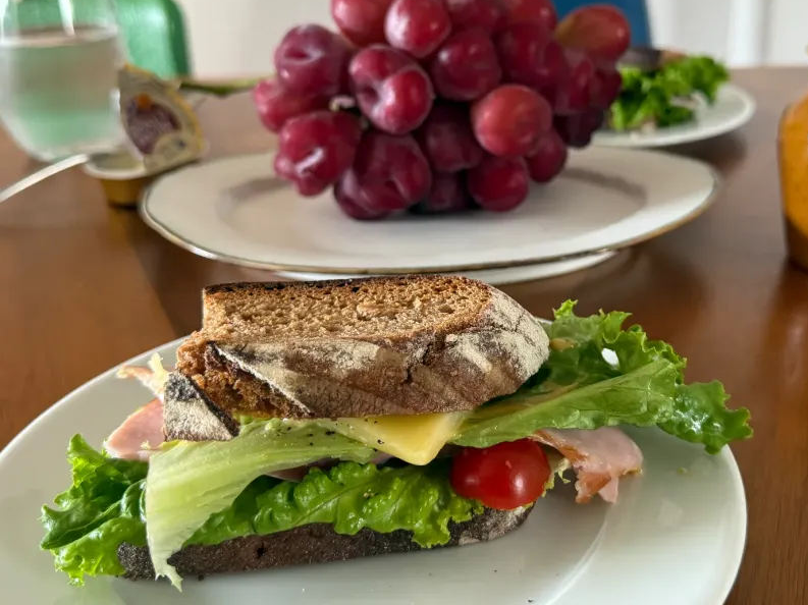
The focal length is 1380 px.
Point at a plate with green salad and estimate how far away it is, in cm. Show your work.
Pixel: (672, 101)
Edge pixels: (609, 109), (748, 93)
Span in the image = sqrt((748 - 609)^2 + (109 - 93)^2) = 140 px
Real span ≈ 7.5 cm
Depth = focal length * real span / span in the image = 1380 * 7.5 / 140 = 73.9 cm
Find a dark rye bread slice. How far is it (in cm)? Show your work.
Pixel: (311, 546)
Edge pixels: (124, 567), (528, 515)
Span in the image = sqrt((528 - 124)^2 + (567 - 515)^2) = 407 px
Real span ≈ 12.2 cm
Depth = focal length * real span / span in the image = 1380 * 12.2 / 407 = 41.4 cm
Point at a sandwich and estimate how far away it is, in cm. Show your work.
Pixel: (367, 429)
Edge pixels: (41, 515), (718, 383)
Span in the image = sqrt((718 - 41)^2 + (515 - 383)^2) = 690 px
Real span ≈ 20.9 cm
Depth = focal length * real span / span in the image = 1380 * 20.9 / 690 = 41.8 cm
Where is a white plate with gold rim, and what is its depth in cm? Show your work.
Pixel: (425, 245)
Edge pixels: (152, 225), (710, 201)
Span in the image = sqrt((710 - 152)^2 + (225 - 201)^2) = 559 px
Real span ≈ 24.2 cm
Depth = focal length * real span / span in the image = 1380 * 24.2 / 559 = 59.7 cm
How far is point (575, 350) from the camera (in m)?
0.454
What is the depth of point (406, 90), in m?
0.573
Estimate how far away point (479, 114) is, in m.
0.589
